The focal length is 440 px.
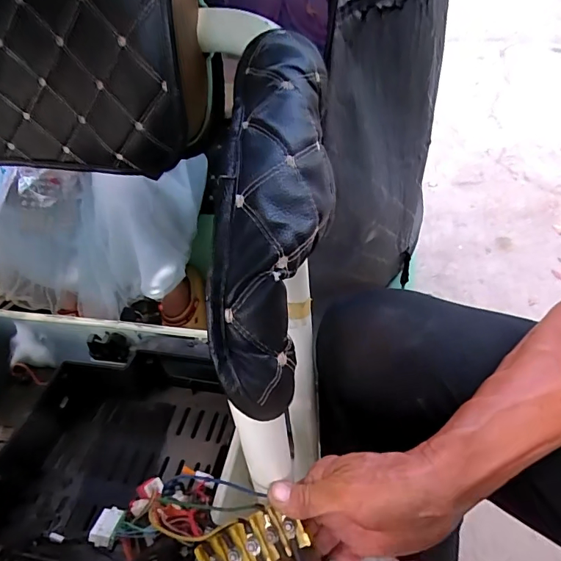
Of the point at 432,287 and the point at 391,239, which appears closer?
the point at 391,239

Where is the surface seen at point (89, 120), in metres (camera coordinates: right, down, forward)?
(-0.159, -0.134, 0.367)

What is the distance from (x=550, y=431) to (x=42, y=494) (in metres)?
0.538

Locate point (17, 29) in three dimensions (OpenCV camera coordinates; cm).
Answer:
(-20.9, -20.0, 34.9)

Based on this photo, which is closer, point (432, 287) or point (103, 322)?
point (103, 322)

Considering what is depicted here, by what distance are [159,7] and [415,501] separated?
379 millimetres

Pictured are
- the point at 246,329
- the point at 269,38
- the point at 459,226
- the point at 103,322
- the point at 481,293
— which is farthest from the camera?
the point at 459,226

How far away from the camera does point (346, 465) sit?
32.0 centimetres

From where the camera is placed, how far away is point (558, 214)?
145.6 cm

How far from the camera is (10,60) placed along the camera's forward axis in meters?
0.361

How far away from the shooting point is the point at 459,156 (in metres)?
1.783

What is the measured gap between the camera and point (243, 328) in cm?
22.5

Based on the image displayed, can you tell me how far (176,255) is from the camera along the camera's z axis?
0.694 meters

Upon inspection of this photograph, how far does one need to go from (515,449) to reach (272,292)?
0.223m

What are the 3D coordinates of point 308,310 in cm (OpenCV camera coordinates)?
(2.6, 2.8, 39.7)

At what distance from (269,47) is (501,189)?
1.524 m

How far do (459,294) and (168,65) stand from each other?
107.6 cm

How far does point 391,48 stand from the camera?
0.490 meters

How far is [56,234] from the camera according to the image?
69.2 centimetres

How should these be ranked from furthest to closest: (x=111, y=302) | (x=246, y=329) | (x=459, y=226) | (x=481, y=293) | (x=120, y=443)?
1. (x=459, y=226)
2. (x=481, y=293)
3. (x=111, y=302)
4. (x=120, y=443)
5. (x=246, y=329)

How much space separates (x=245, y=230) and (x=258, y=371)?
0.074 m

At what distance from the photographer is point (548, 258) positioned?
1.316 metres

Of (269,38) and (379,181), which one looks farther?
(379,181)
